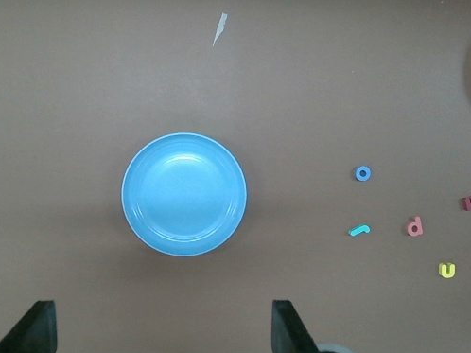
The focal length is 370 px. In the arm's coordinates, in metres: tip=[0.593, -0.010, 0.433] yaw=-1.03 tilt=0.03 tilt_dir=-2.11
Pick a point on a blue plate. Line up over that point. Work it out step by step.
Blue plate: at (183, 185)
Spot straight below the gripper: (177, 176)
Error right in the image ≈ 0.009 m
Error up in the image ≈ -0.014 m
Image right, in the arm's axes = (cos(yaw), sin(yaw)) = (cos(-1.03), sin(-1.03)) = (0.515, -0.857)
Image up, in the arm's axes = (-sin(yaw), cos(yaw)) = (0.857, 0.515)
Move = error right * image right + error up * image up = 0.009 * (0.515, -0.857) + (-0.014) * (0.857, 0.515) = (-0.007, -0.015) m
New position = tip + move = (0.593, -0.010) + (-0.007, -0.015) = (0.586, -0.025) m
Distance to move = sqrt((-0.007)^2 + (-0.015)^2) = 0.017 m
Lined up already (within 0.02 m)? 0.017 < 0.02, so yes
